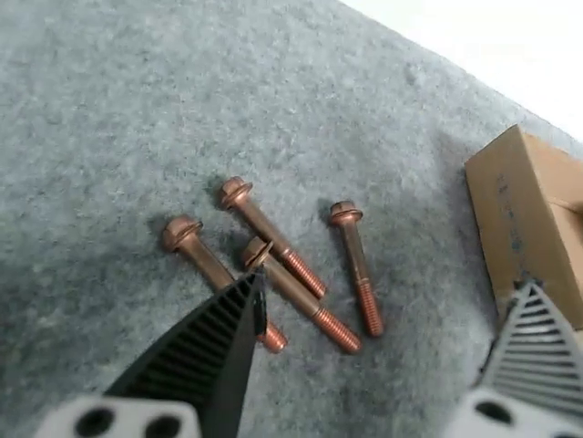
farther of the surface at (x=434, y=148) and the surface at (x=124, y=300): the surface at (x=434, y=148)
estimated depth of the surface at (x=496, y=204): 30 cm
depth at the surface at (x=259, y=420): 18 cm
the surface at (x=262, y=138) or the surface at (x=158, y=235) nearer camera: the surface at (x=158, y=235)
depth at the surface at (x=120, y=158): 21 cm
